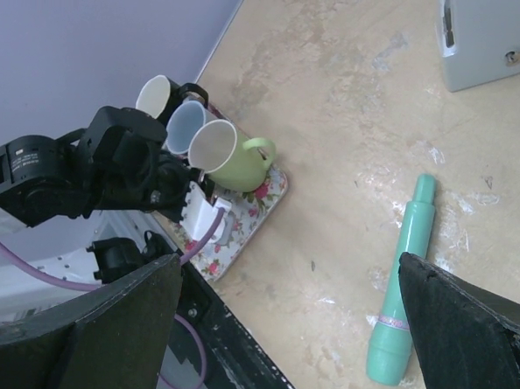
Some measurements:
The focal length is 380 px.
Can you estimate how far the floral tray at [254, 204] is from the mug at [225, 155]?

roughly 94 mm

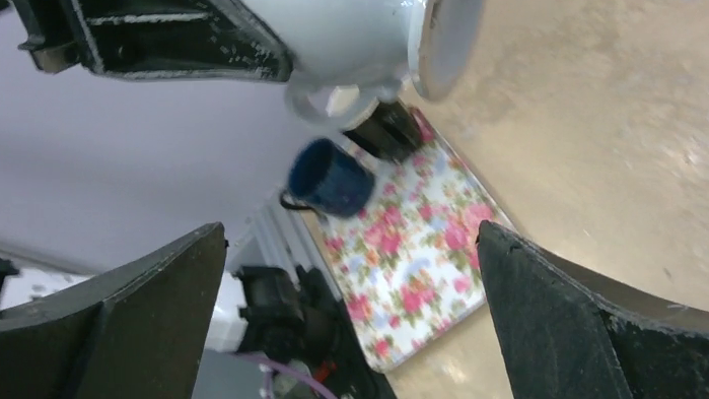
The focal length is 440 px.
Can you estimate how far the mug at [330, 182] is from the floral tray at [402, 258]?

roughly 128 mm

